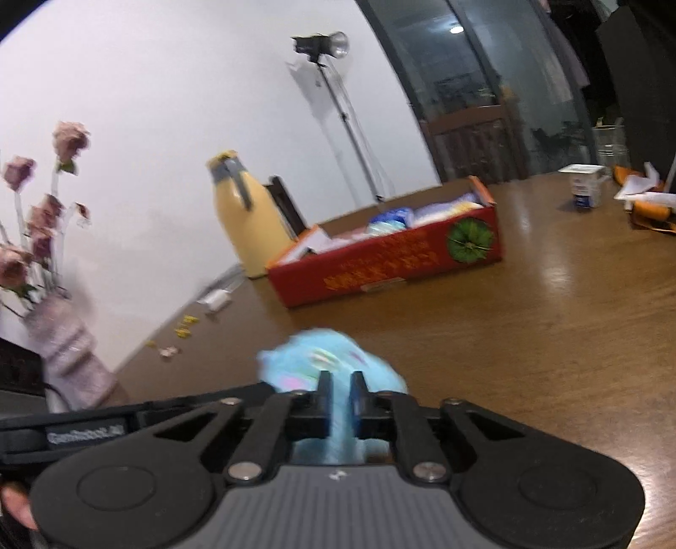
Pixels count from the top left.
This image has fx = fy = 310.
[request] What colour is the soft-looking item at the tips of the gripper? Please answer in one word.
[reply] Blue
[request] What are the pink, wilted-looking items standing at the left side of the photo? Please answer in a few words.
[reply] Flowers in a vase
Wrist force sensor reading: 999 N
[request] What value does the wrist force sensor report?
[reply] 999 N
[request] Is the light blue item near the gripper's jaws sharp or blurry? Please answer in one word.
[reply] Blurry
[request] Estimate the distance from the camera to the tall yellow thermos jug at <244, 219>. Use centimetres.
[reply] Approx. 67.2cm.
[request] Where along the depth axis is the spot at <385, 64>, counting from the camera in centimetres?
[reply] Approx. 154.0cm.
